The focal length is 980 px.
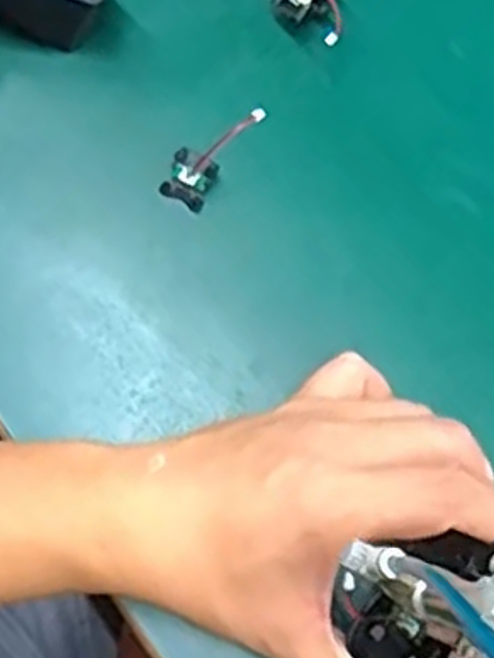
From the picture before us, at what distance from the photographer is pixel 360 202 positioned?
451 mm

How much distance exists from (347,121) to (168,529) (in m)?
0.21

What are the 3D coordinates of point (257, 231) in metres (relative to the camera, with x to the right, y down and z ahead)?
(0.005, -0.045, 0.448)

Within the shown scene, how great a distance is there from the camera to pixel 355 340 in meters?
0.44

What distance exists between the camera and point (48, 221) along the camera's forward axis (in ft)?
1.46

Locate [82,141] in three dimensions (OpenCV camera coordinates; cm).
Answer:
(-7.7, -8.8, 45.3)

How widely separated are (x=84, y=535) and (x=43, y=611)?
23.3cm

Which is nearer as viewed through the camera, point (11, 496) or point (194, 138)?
point (11, 496)

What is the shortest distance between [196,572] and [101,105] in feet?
0.73

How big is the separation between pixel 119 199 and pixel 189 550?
0.553 feet

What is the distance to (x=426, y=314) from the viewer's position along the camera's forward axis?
443mm

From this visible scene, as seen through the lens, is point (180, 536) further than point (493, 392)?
No

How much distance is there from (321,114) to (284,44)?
0.04 m

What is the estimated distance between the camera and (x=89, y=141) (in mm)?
453

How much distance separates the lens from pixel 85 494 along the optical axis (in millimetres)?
373

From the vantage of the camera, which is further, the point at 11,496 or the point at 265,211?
the point at 265,211

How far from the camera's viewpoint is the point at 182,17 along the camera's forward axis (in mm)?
471

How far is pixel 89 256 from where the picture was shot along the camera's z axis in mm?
442

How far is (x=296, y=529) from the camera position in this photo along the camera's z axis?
34.9 cm

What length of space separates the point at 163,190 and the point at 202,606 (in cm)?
18.4

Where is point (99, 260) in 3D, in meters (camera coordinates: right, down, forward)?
(-0.067, -0.031, 0.441)
